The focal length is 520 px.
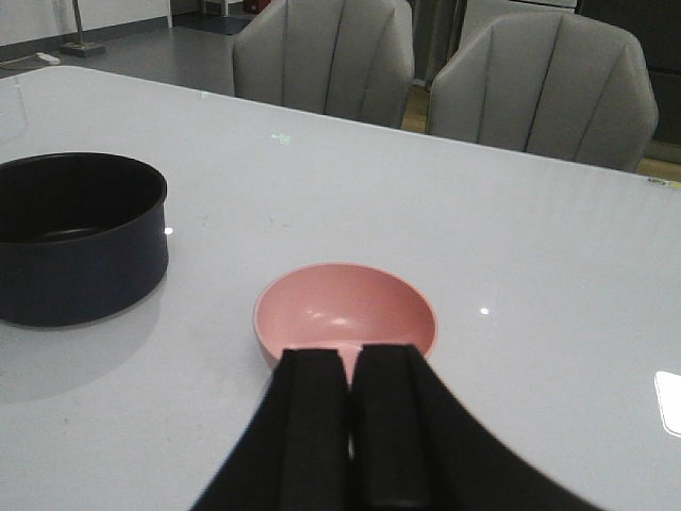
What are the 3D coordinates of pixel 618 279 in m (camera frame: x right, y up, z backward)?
(0.294, -0.038, -0.563)

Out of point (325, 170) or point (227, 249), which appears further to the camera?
point (325, 170)

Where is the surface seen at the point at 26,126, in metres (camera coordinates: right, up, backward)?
(-0.478, 0.177, -0.790)

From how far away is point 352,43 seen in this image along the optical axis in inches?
52.55

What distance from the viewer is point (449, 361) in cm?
43.6

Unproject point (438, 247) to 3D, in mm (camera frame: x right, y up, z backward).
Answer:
(107, -4, -591)

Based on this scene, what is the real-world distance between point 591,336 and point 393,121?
34.95 inches

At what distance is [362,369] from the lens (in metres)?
0.101

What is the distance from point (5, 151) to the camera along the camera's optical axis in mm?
714

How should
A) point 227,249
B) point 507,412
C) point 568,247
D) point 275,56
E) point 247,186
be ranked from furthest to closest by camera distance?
point 275,56 > point 247,186 > point 568,247 > point 227,249 > point 507,412

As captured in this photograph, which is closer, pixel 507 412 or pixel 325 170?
pixel 507 412

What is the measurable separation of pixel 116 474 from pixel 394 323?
0.736 ft

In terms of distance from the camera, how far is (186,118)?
875mm

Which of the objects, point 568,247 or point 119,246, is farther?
point 568,247

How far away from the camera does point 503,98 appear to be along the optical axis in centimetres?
123.6

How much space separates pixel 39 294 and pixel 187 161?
14.00 inches

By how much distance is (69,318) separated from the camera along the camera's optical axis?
434mm

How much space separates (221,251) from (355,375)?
464mm

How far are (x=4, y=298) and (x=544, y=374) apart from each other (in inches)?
17.31

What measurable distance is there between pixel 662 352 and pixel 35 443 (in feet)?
1.643

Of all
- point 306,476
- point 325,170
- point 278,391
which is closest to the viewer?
point 306,476

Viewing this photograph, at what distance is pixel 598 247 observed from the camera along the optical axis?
0.618 m

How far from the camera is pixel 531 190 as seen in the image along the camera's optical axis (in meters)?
0.742
